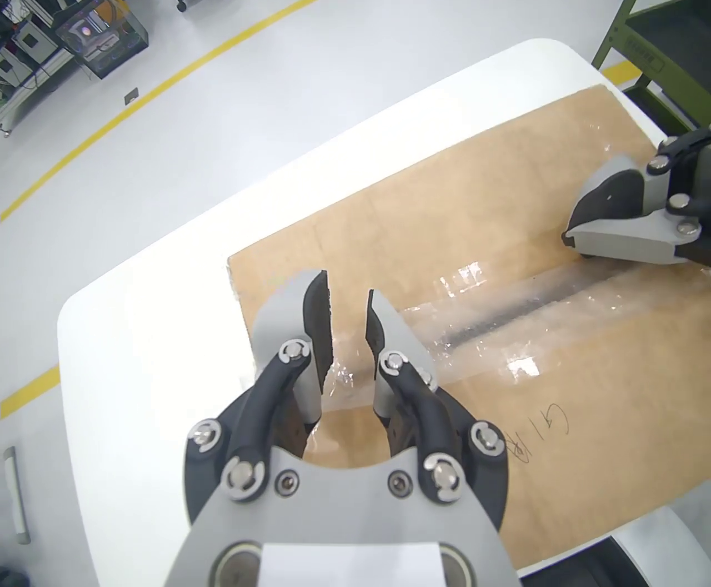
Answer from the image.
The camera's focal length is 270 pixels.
Operator: Which of point (528, 494) and point (536, 117) is the camera farther from?
A. point (536, 117) B. point (528, 494)
Robot: A
Operator: What's the z-distance of point (475, 230) from the camera?
A. 96 millimeters B. 167 millimeters
Robot: B
Operator: the camera and point (275, 71) more than 1000 millimeters apart?
A. Yes B. No
Robot: A
Operator: Check which of point (396, 150) and point (495, 288) is farther from the camera.
A. point (495, 288) B. point (396, 150)
Robot: B
Operator: Point (136, 91) is less than 800 millimeters from camera, true?
A. No B. Yes
Robot: A
Operator: how far is point (528, 494) from point (495, 288) in real life
A. 108 millimeters B. 177 millimeters
Robot: A
